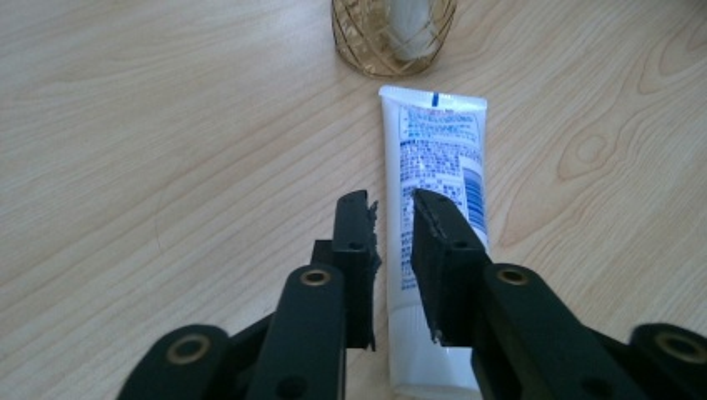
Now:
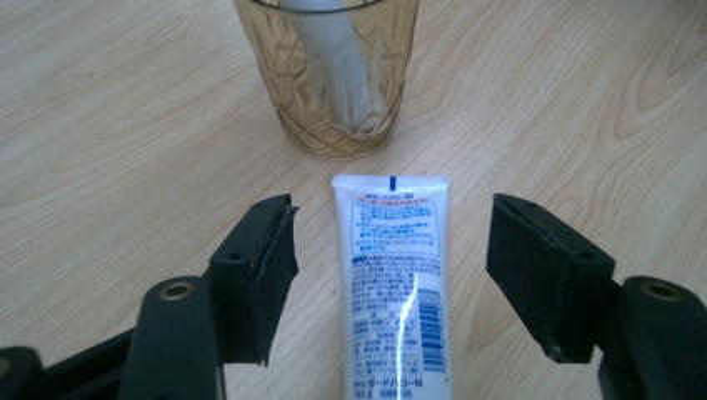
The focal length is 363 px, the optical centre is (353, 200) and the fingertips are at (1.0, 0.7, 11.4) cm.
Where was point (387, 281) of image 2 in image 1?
[435, 158]
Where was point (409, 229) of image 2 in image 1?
[452, 127]
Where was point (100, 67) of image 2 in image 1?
out of view
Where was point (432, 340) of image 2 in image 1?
[476, 207]
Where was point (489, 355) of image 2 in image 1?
[519, 251]
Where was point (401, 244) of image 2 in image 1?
[446, 136]
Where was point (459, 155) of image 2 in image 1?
[495, 90]
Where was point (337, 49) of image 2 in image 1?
out of view
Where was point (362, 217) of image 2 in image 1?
[409, 116]
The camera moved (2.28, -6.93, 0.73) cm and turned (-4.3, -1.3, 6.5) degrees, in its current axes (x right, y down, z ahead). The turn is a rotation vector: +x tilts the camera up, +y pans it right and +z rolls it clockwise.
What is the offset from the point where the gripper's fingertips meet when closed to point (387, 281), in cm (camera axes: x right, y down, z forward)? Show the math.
Same point in image 1: (435, 158)
Lens distortion: small
Corrected for the turn = (435, 158) rotated by (4.3, 1.3, -6.5) degrees = (438, 120)
Shift in y = 120 - 281 = -161 px
Pixels from centre = 120 - 200 = -80 px
Depth = (focal length × move down - pixels from centre × move ahead) / shift = (363 × (-6.93) - (-80) × 0.73) / (-161) = (-2515.59 - (-58.4)) / (-161) = -2457.19 / (-161) = 15.3 cm
Right of the camera = (x - centre x) × depth / focal length = (387 - 353) × 15.3 / 363 = 1.4 cm
Down from the camera = (y - centre y) × depth / focal length = (281 - 200) × 15.3 / 363 = 3.4 cm
Offset = (right, down, depth) - fingertips = (1.4, 3.4, 15.3) - (1.0, 0.7, 11.4) = (0.4, 2.7, 3.9) cm
Between the fingers? no
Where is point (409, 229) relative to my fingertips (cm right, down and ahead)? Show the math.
Same point in image 1: (452, 127)
Lens distortion: small
Corrected for the turn = (452, 127) rotated by (4.3, 1.3, -6.5) degrees = (452, 86)
Shift in y = 86 - 229 = -143 px
Pixels from centre = 86 - 200 = -114 px
Depth = (focal length × move down - pixels from centre × move ahead) / shift = (363 × (-6.93) - (-114) × 0.73) / (-143) = (-2515.59 - (-83.22)) / (-143) = -2432.37 / (-143) = 17.0 cm
Right of the camera = (x - centre x) × depth / focal length = (409 - 353) × 17.0 / 363 = 2.6 cm
Down from the camera = (y - centre y) × depth / focal length = (229 - 200) × 17.0 / 363 = 1.4 cm
Offset = (right, down, depth) - fingertips = (2.6, 1.4, 17.0) - (1.0, 0.7, 11.4) = (1.6, 0.7, 5.6) cm
Between the fingers? no
